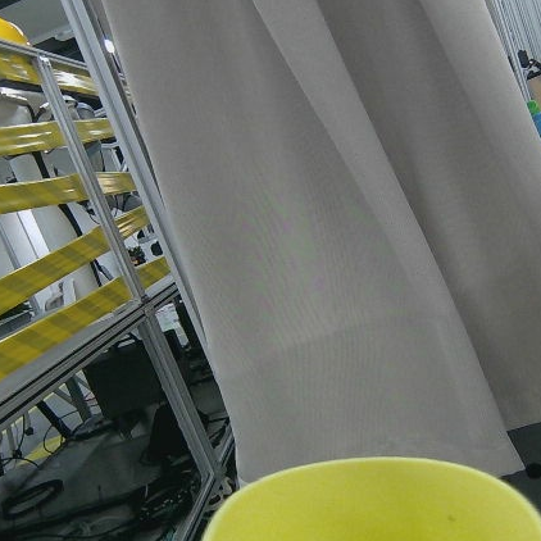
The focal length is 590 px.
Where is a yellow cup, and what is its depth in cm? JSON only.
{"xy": [440, 521], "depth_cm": 15.6}
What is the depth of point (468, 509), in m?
0.151
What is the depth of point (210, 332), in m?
0.834
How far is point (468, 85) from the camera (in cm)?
72.3
